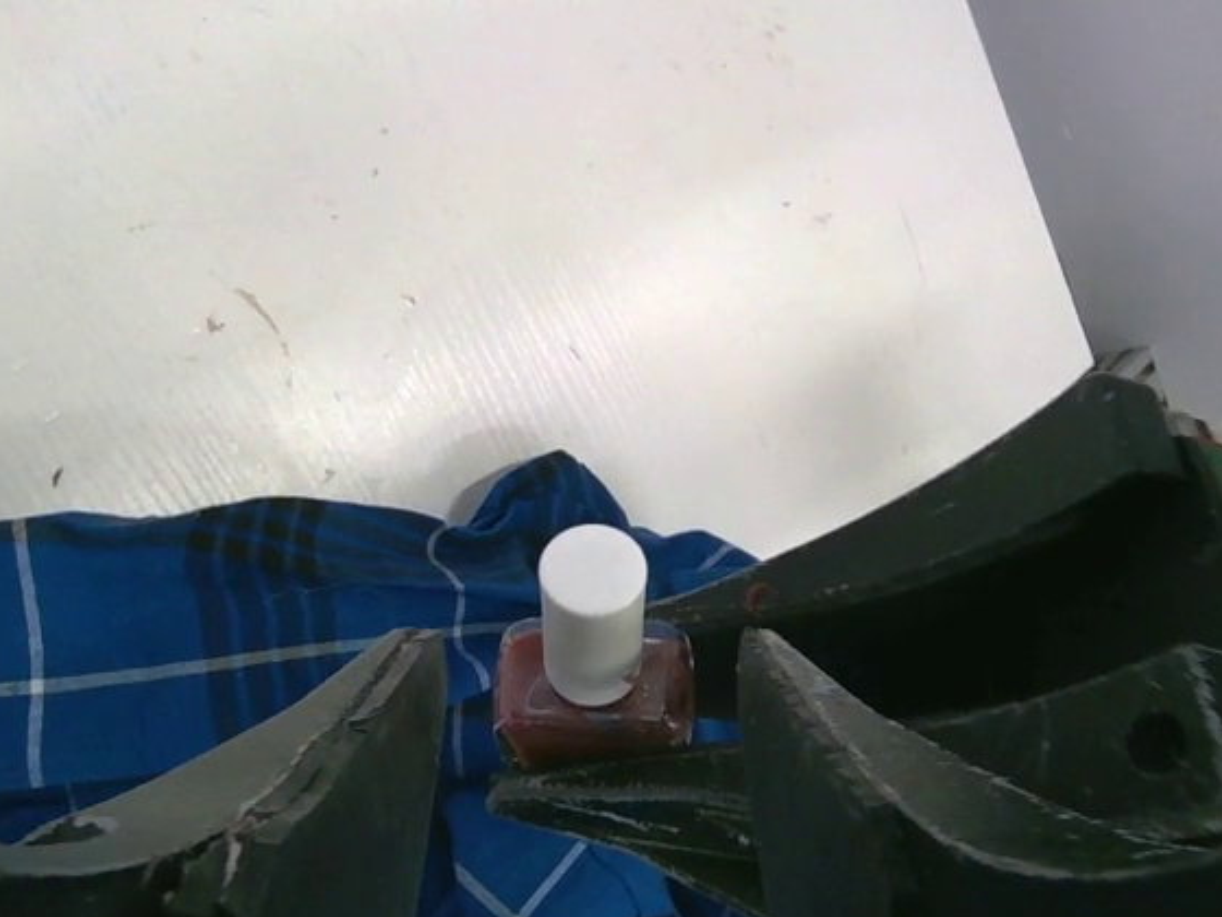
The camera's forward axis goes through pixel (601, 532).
> Find the small polish bottle in the camera frame (x right, y down, z forward) and report its coordinates in cm.
(0.0, 2.2, 14.9)
